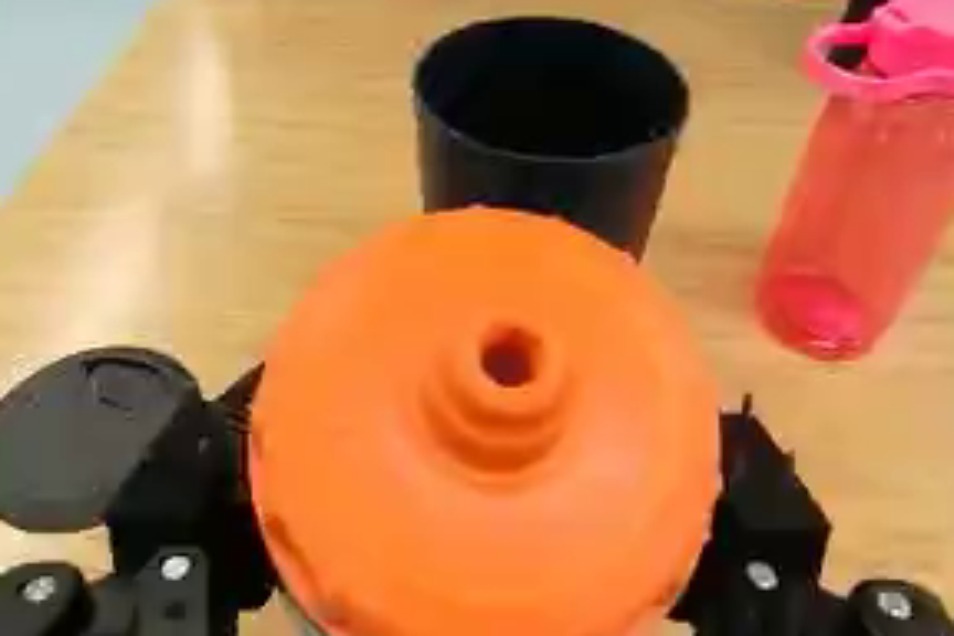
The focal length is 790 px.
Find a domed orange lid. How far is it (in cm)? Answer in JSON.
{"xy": [485, 409], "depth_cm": 10.2}
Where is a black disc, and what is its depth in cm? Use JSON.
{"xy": [81, 425], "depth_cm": 34.2}
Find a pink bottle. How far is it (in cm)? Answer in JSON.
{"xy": [896, 144], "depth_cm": 30.8}
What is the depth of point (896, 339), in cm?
40.1
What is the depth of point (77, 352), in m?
0.376
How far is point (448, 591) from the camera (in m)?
0.100
